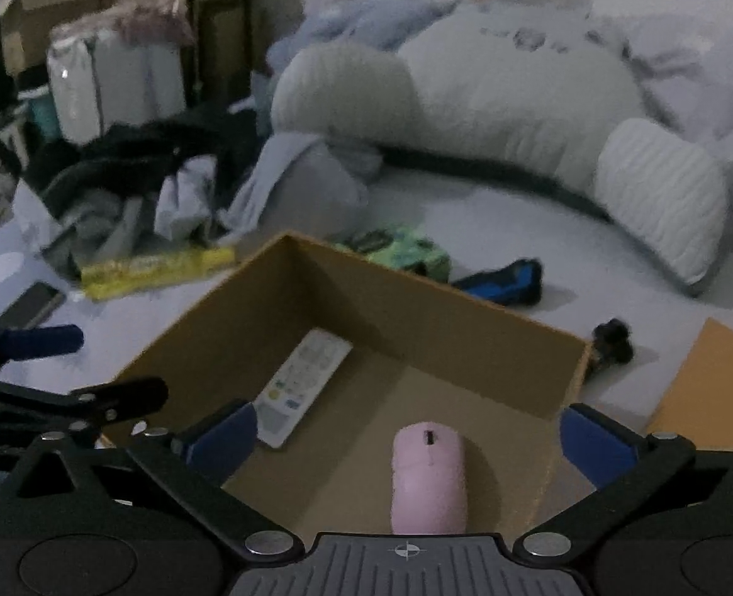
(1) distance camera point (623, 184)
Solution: Point (623, 184) sits about 59.0 centimetres away.
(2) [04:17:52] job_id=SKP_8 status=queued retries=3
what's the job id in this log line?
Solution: SKP_8
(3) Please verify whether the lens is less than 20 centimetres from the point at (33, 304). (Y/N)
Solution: N
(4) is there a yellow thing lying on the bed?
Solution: yes, there is
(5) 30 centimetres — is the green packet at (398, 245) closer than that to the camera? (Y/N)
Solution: N
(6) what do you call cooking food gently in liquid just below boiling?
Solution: simmering
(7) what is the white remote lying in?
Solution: an open cardboard box
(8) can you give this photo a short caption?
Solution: gripper over a box on a messy bed
